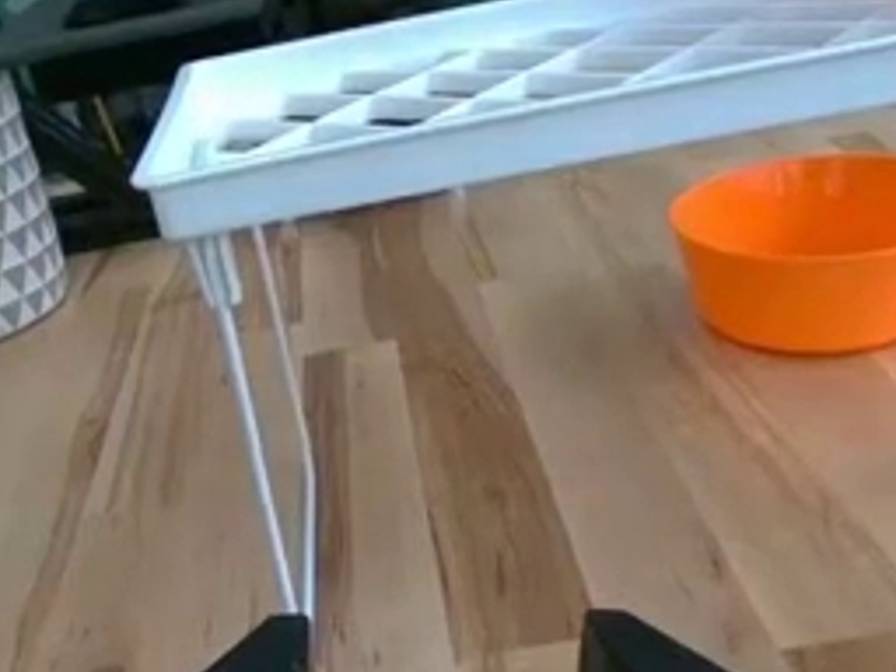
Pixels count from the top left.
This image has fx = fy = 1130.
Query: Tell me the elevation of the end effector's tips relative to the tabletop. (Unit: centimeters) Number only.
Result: 14.9
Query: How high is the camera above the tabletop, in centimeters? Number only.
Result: 22.1
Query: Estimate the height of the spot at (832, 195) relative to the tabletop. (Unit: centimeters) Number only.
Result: 3.5
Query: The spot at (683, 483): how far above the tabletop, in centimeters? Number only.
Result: 0.0
